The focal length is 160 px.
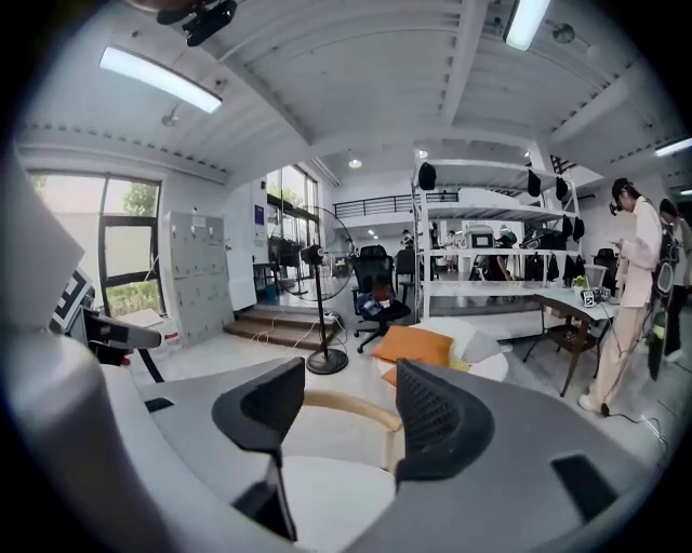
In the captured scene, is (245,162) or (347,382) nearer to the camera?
(347,382)

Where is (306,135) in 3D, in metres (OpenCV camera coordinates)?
(-0.648, -2.244, 2.103)

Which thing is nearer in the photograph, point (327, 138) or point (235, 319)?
point (327, 138)

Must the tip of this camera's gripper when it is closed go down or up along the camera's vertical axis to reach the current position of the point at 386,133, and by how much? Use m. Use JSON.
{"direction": "up", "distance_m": 2.212}

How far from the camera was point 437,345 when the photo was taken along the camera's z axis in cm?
112.9

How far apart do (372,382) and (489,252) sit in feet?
5.626

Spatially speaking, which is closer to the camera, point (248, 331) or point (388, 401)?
point (388, 401)

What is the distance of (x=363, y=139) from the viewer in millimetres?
2096

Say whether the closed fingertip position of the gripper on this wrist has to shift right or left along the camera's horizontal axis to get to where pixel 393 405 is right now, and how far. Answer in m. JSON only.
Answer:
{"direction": "right", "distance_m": 0.316}

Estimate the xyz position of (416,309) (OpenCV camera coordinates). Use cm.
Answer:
(96.4, 46.0, 216.3)

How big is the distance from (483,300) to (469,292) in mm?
1330

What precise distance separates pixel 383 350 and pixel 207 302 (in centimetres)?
287.8

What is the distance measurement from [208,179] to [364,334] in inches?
167.79

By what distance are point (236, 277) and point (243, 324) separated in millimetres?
960

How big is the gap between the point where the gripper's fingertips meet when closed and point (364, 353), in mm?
1885

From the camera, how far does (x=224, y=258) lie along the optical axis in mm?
2645

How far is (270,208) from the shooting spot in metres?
4.789

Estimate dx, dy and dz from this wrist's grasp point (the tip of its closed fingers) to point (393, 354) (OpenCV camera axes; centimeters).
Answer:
(35.6, 54.7, 105.8)

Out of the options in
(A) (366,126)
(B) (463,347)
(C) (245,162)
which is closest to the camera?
(B) (463,347)

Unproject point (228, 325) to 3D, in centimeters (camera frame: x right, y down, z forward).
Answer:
(-218.0, 90.8, 257.8)

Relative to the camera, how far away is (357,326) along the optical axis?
2.384 meters

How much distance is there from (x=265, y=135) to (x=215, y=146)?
928 mm

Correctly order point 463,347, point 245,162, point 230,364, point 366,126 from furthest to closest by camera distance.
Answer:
point 245,162 > point 366,126 > point 230,364 > point 463,347

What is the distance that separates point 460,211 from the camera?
1575 mm

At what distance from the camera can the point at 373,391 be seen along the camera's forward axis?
1190 mm

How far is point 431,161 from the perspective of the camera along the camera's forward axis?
53.93 inches

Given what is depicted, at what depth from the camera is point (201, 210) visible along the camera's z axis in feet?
8.286
